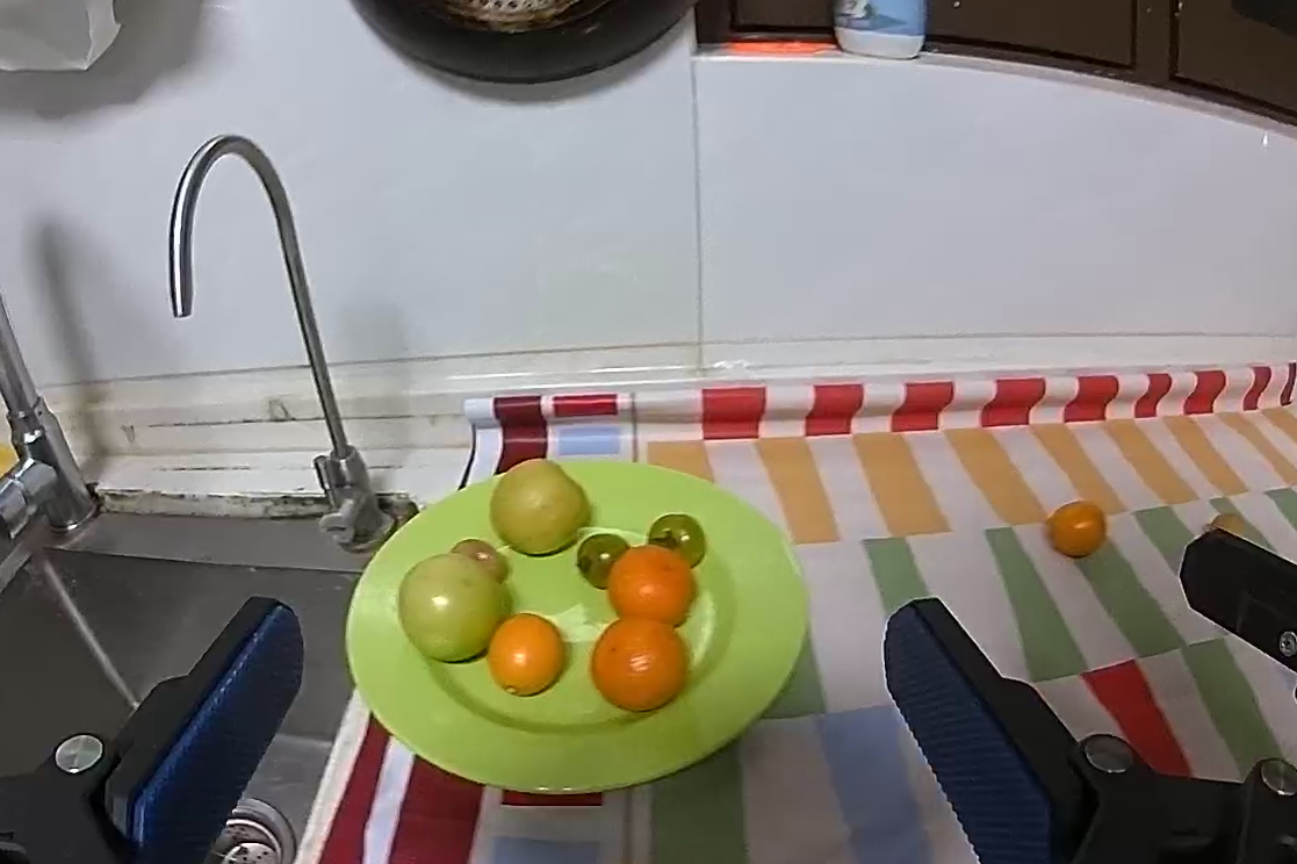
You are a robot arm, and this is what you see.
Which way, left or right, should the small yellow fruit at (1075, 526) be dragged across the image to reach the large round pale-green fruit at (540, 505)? left
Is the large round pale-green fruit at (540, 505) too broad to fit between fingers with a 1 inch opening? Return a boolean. true
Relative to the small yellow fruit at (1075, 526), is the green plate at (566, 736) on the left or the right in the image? left
